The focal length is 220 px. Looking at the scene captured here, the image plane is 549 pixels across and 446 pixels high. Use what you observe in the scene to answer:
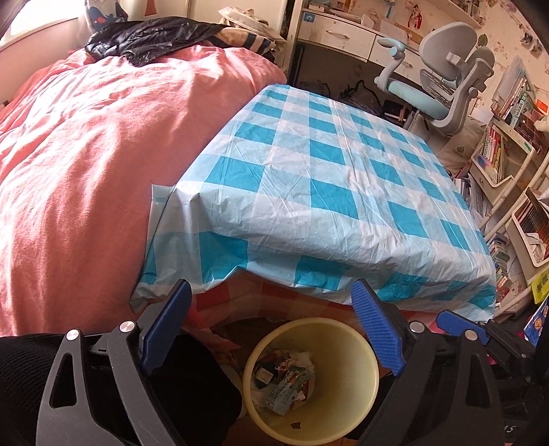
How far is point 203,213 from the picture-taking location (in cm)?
20.8

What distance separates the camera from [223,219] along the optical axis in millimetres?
208

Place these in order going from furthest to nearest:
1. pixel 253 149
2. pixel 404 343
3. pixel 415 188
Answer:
pixel 415 188 → pixel 253 149 → pixel 404 343

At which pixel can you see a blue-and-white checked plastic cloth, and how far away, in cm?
(324, 175), 27.0 cm

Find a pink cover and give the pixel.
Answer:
[77,151]

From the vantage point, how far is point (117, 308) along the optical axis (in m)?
0.151

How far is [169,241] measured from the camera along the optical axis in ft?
0.662

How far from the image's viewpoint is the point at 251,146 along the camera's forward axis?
0.280 meters

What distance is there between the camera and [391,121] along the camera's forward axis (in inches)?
52.57

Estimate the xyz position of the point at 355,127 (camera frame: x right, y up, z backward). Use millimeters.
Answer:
(179, 210, -426)

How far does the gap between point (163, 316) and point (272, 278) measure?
16.5cm

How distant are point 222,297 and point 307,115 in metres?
0.379

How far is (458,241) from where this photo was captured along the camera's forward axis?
242 millimetres

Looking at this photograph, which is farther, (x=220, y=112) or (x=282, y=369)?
(x=282, y=369)

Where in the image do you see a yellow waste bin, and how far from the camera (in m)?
[346,388], 0.315 m

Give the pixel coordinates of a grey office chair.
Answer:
(445, 91)

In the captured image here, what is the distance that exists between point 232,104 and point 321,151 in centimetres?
20.0

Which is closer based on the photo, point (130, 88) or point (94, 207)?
point (94, 207)

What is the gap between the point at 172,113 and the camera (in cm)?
25.3

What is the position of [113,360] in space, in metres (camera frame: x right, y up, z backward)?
(-0.054, -0.046, -0.047)

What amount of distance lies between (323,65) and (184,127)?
1618 mm
